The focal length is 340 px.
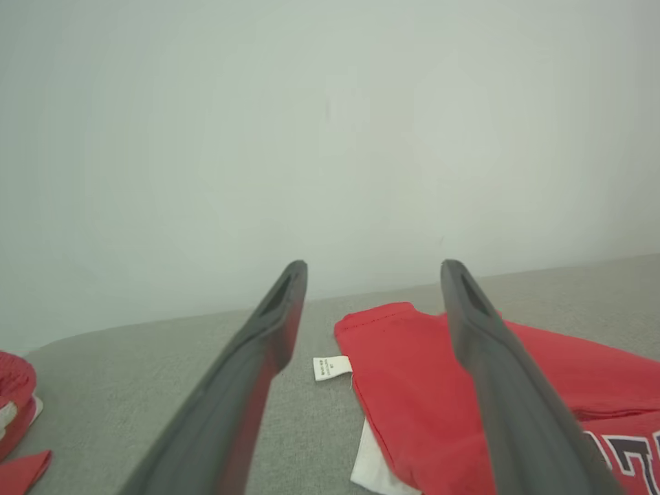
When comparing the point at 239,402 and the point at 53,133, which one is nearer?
the point at 239,402

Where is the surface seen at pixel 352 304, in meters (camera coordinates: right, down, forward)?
(0.029, 0.074, 0.424)

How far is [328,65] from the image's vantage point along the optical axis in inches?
19.77

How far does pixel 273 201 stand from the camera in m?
0.553

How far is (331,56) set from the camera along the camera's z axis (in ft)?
1.635

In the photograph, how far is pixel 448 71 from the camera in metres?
0.517

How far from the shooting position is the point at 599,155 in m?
0.578

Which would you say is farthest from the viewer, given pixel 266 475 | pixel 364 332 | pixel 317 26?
pixel 317 26

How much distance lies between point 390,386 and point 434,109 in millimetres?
450

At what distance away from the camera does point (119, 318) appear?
586 millimetres

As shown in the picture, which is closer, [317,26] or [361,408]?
[361,408]

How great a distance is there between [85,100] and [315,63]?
1.054 ft

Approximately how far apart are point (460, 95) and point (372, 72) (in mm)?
151

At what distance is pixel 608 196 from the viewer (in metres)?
0.606

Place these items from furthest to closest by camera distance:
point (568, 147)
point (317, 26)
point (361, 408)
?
point (568, 147), point (317, 26), point (361, 408)

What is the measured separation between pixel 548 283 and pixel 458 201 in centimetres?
21.7

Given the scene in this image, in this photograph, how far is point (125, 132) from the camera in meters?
0.505

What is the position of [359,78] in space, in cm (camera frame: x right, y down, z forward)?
(4.5, -25.7, 51.0)

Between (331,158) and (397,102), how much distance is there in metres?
0.136

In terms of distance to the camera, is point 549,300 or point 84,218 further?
point 84,218

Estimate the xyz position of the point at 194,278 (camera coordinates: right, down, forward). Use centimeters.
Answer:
(-22.3, 5.3, 57.8)

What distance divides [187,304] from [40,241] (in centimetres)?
22.8

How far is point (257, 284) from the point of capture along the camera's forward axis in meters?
0.592
